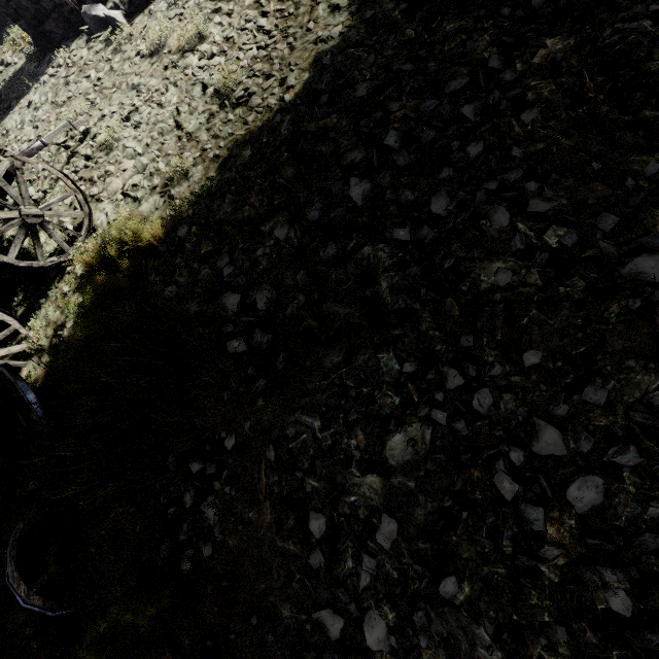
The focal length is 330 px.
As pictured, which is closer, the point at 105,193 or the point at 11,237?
the point at 105,193

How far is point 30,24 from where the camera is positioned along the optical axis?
595cm

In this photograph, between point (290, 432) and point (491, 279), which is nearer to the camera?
point (491, 279)

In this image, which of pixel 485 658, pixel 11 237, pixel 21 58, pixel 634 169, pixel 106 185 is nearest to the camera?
pixel 485 658

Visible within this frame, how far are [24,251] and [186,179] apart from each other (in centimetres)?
271

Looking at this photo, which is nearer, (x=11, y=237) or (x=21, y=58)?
(x=11, y=237)

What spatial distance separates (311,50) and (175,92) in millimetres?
2009

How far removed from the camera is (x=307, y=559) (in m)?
2.28

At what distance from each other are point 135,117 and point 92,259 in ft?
7.54

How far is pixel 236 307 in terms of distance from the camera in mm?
3068

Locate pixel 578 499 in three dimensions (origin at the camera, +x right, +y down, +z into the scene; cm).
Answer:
(139, 95, 184)

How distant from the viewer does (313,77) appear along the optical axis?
11.8 feet

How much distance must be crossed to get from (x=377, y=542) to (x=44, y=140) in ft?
20.5

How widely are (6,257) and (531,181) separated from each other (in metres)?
5.24

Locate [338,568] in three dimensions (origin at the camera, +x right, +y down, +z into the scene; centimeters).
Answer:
(6, 160, 220)

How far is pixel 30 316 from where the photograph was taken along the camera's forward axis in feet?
13.6

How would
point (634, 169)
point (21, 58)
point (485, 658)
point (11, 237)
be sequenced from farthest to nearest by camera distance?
point (21, 58)
point (11, 237)
point (634, 169)
point (485, 658)

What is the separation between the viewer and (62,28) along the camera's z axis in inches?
239

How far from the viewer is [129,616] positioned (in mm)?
2473

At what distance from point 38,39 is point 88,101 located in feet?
8.36

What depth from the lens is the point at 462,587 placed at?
76.3 inches

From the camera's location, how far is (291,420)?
8.53 feet

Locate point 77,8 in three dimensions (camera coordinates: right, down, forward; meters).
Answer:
(-4.44, -5.66, 5.82)
